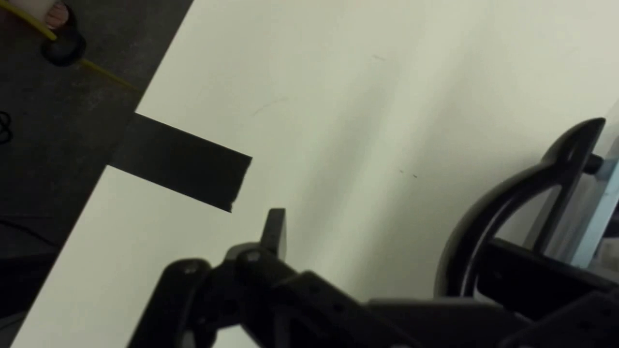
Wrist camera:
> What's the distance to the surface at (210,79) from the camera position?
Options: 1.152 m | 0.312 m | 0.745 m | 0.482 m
0.312 m
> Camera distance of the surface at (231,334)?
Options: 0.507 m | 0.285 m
0.285 m
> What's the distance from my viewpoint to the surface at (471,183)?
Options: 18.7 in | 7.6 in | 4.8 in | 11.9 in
11.9 in
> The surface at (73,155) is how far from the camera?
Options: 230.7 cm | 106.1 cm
106.1 cm
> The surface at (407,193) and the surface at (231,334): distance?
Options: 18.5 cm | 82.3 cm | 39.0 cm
18.5 cm
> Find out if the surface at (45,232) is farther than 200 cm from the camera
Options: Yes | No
No
